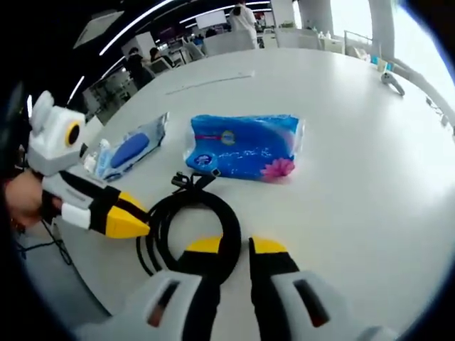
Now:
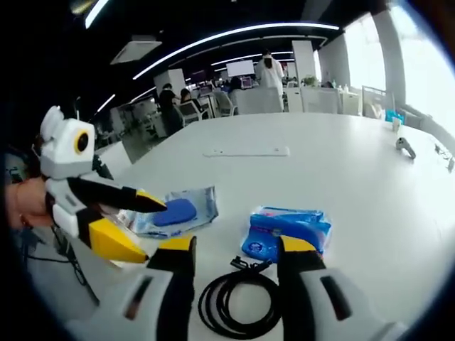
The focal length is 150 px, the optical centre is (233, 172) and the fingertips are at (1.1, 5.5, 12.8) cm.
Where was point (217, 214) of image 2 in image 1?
[164, 134]
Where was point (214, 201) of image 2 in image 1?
[163, 124]
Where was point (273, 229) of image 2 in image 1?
[223, 133]
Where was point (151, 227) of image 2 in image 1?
[109, 171]
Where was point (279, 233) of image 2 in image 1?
[230, 138]
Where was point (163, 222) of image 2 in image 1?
[119, 161]
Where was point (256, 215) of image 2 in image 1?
[199, 118]
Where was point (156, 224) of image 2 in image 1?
[113, 166]
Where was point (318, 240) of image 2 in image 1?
[284, 143]
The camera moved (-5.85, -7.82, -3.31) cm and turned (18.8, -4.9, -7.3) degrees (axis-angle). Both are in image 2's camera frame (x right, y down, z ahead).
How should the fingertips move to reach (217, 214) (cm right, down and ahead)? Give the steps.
Same point in image 1: (164, 134)
Lens distortion: too large to triangulate
Depth by eye ≈ 27.0 cm
Right of the camera ≈ -3.1 cm
Down from the camera ≈ 7.9 cm
From the fingertips = (right, down, depth) - fingertips = (-3.1, 7.9, 27.0) - (1.1, 5.5, 12.8) = (-4.2, 2.4, 14.2) cm
Would the fingertips close on that exact spot? no
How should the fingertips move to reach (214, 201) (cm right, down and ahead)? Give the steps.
Same point in image 1: (163, 124)
Lens distortion: too large to triangulate
Depth by eye ≈ 30.1 cm
Right of the camera ≈ -4.0 cm
Down from the camera ≈ 5.9 cm
From the fingertips = (right, down, depth) - fingertips = (-4.0, 5.9, 30.1) - (1.1, 5.5, 12.8) = (-5.1, 0.4, 17.3) cm
Would the fingertips close on that exact spot? no
